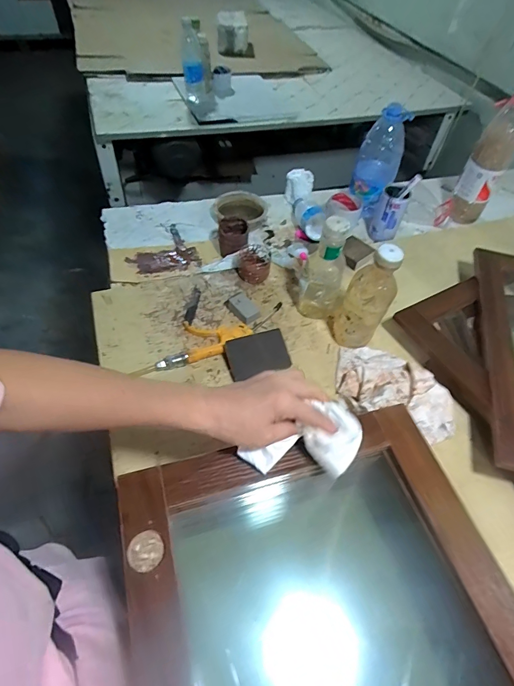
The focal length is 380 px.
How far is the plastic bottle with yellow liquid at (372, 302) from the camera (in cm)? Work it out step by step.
Endpoints: (394, 243), (345, 347)
True size ≈ 18.9 cm
Apparent size = sqrt((394 - 345)^2 + (347 - 243)^2) = 115 px
Distance from the camera = focal length * true size / apparent size = 380 * 18.9 / 115 = 62.5 cm
